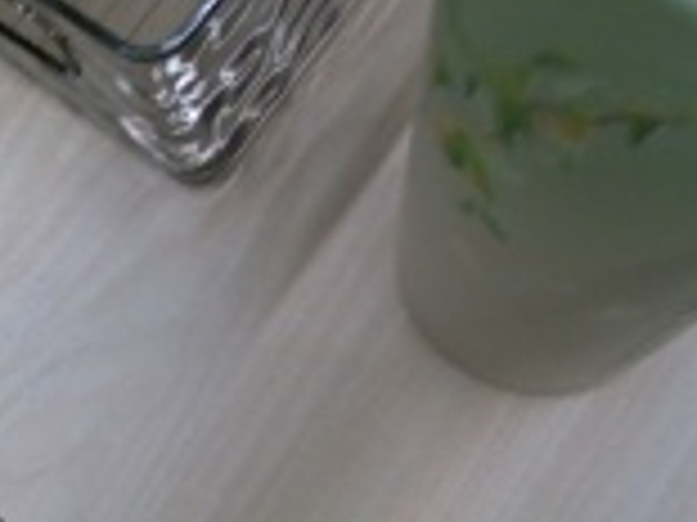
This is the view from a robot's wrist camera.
(1) For this image, determine the depth of the spot at pixel <38, 371>. (in cm) Just the number.
Solution: 26.1
(2) Depth of the spot at pixel <514, 335> from the viewer? (in cm) Just the number.
Solution: 20.6
(3) Camera distance of the spot at pixel <447, 209>? (in cm) Just the number.
Solution: 17.5
(4) In this image, which is closer: the spot at pixel <317, 389> or the spot at pixel <532, 119>?
Solution: spot at pixel <532, 119>
(5) For my depth test, please say which of the spot at pixel <469, 461> and the spot at pixel <555, 200> is the farther object.
Solution: spot at pixel <469, 461>
